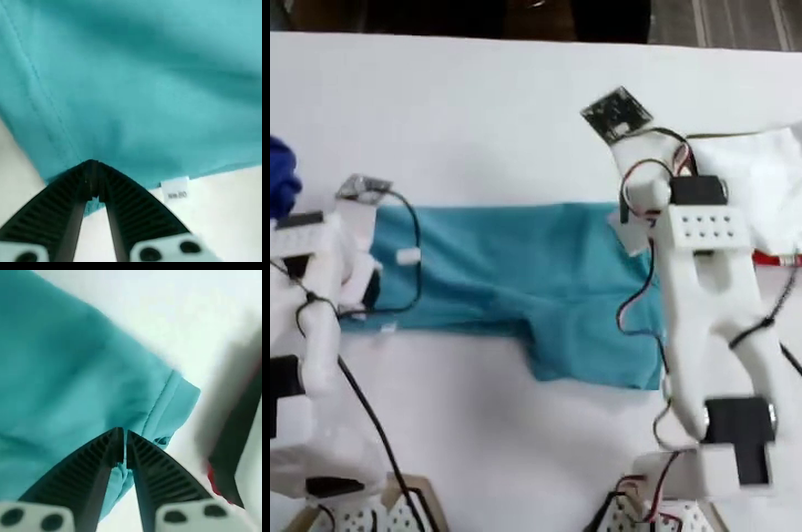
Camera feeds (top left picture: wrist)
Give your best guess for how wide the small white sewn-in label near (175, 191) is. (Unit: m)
Around 0.014 m across.
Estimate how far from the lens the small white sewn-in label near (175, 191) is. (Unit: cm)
13.3 cm or so.
